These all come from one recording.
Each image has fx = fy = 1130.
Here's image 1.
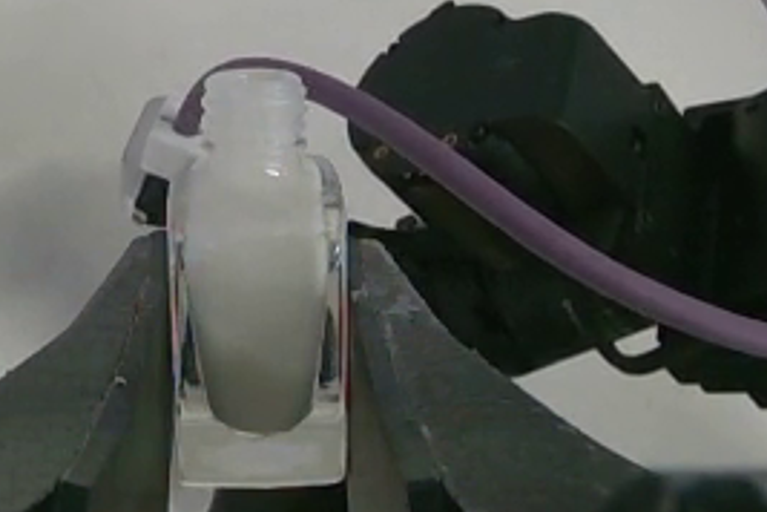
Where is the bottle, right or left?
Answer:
Left
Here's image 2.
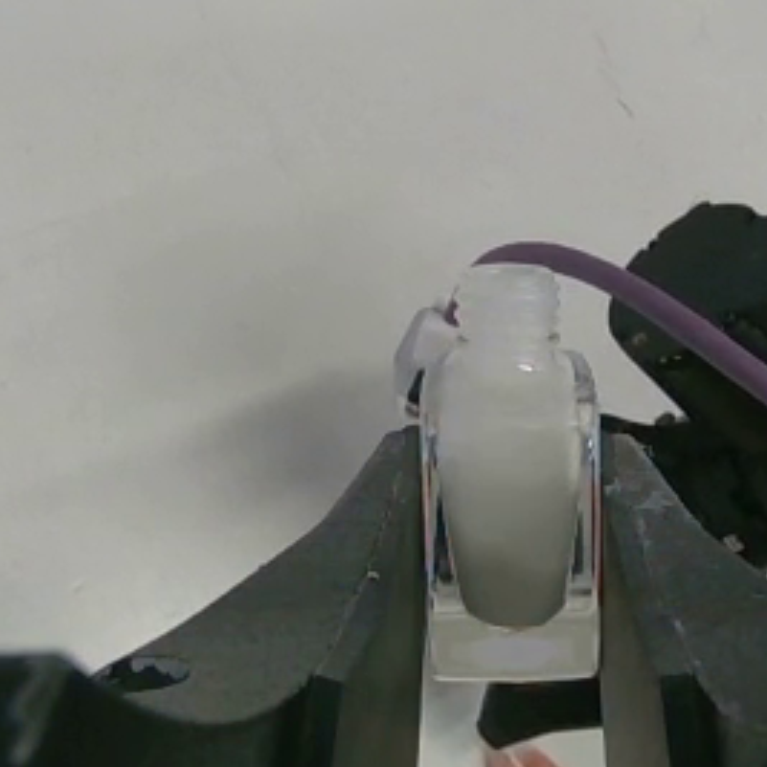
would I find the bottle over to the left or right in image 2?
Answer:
Right
